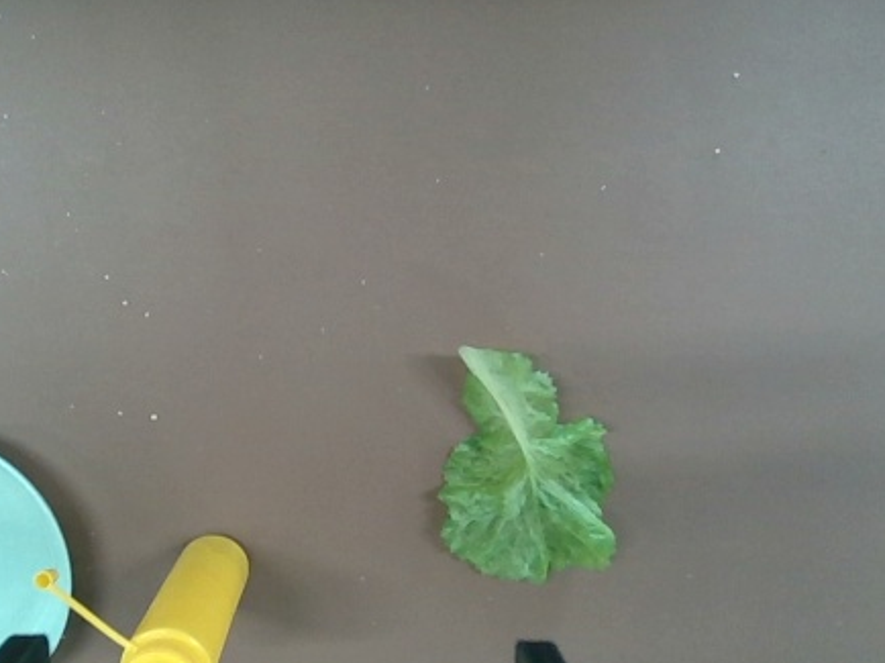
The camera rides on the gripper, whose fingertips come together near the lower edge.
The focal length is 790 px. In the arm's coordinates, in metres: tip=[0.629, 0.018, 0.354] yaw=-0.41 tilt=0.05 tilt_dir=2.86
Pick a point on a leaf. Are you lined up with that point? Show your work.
Leaf: at (525, 490)
Where the gripper would land: (345, 395)
Error right in the image ≈ 0.114 m
Error up in the image ≈ -0.059 m
Image right, in the arm's axes = (cos(yaw), sin(yaw)) = (cos(-0.41), sin(-0.41)) = (0.917, -0.399)
Image up, in the arm's axes = (-sin(yaw), cos(yaw)) = (0.399, 0.917)
Move = error right × image right + error up × image up = 0.114 × (0.917, -0.399) + (-0.059) × (0.399, 0.917) = (0.081, -0.100) m
New position = tip + move = (0.629, 0.018) + (0.081, -0.100) = (0.710, -0.082) m
Distance to move = √(0.081² + (-0.100)²) = 0.129 m
Lined up (within 0.02 m)? 0.129 ≥ 0.02, so no
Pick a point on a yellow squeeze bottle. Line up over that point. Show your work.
Yellow squeeze bottle: at (176, 647)
Where the gripper would land: (345, 395)
Error right in the image ≈ -0.081 m
Error up in the image ≈ -0.105 m
Image right, in the arm's axes = (cos(yaw), sin(yaw)) = (cos(-0.41), sin(-0.41)) = (0.917, -0.399)
Image up, in the arm's axes = (-sin(yaw), cos(yaw)) = (0.399, 0.917)
Move = error right × image right + error up × image up = -0.081 × (0.917, -0.399) + (-0.105) × (0.399, 0.917) = (-0.116, -0.064) m
New position = tip + move = (0.629, 0.018) + (-0.116, -0.064) = (0.513, -0.046) m
Distance to move = √((-0.116)² + (-0.064)²) = 0.132 m
Lined up to begin with (within 0.02 m)? 0.132 ≥ 0.02, so no
